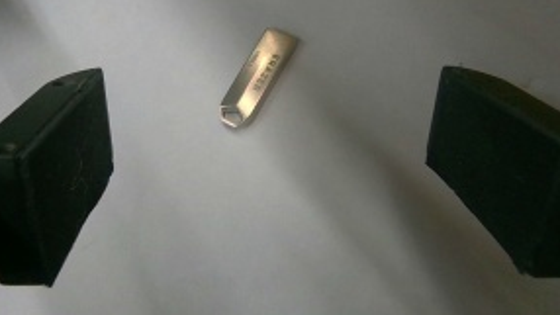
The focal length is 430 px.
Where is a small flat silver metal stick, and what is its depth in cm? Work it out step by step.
Location: (261, 77)
Edge pixels: (227, 126), (284, 32)
Size in the image = sqrt((284 - 227)^2 + (126 - 32)^2) = 110 px
Actual size ≈ 4.0 cm
Distance from the camera = focal length * actual size / size in the image = 430 * 4.0 / 110 = 15.6 cm
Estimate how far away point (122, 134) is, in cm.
16.1
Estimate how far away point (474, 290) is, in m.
0.111
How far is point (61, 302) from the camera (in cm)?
14.4
